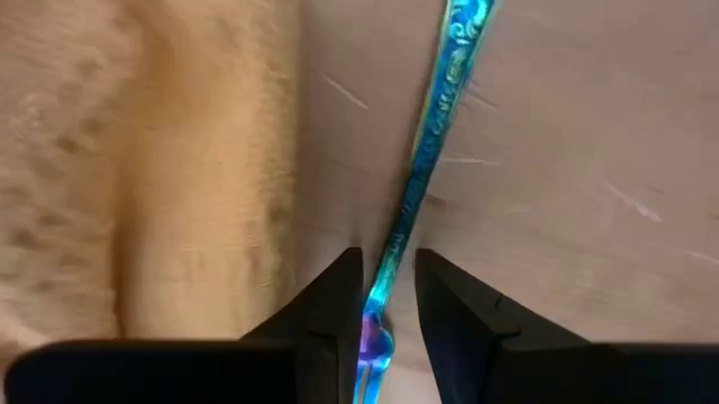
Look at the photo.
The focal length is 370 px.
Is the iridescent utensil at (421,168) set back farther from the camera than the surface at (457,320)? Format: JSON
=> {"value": true}
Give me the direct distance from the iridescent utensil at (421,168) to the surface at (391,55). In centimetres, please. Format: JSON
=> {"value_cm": 3}
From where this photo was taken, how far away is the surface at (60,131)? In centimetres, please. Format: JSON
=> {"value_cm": 9}
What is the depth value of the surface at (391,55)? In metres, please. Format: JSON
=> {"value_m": 0.10}
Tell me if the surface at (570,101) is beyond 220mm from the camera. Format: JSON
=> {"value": false}
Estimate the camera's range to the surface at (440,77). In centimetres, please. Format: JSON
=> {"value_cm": 10}
